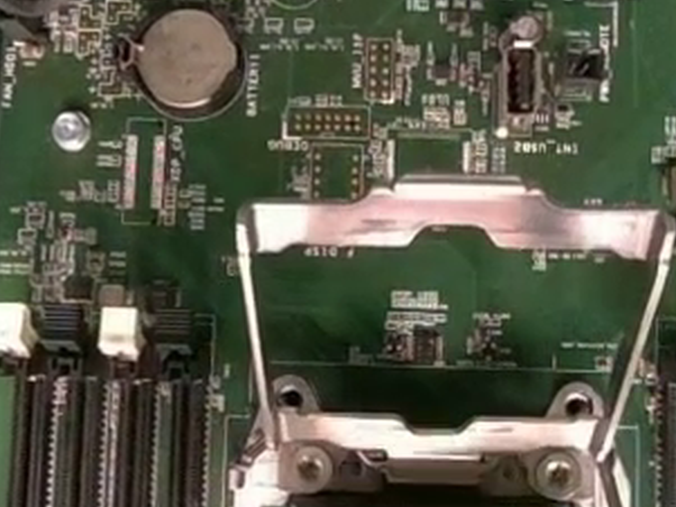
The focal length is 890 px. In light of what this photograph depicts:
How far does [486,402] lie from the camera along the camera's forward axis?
0.172m

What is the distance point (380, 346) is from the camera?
0.572 feet

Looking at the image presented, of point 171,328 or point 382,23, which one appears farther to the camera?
point 382,23

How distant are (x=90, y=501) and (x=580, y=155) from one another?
117 mm

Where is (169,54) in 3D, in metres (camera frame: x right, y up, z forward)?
(-0.033, 0.039, 0.176)

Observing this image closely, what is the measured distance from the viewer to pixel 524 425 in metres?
0.158

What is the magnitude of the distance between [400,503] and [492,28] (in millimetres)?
95

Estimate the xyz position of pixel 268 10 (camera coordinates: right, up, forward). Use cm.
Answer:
(-1.4, 5.0, 18.2)

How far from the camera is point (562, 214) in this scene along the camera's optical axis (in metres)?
0.171

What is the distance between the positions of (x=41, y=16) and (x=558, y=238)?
0.114m

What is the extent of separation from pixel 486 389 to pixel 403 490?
25 mm

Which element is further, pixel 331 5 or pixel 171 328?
pixel 331 5

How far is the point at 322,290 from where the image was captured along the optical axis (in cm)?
17.6

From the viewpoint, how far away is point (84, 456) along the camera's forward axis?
0.172 metres

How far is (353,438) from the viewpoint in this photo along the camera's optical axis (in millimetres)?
162

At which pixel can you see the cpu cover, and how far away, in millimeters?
[445, 216], 172 millimeters

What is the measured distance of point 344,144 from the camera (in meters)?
0.178
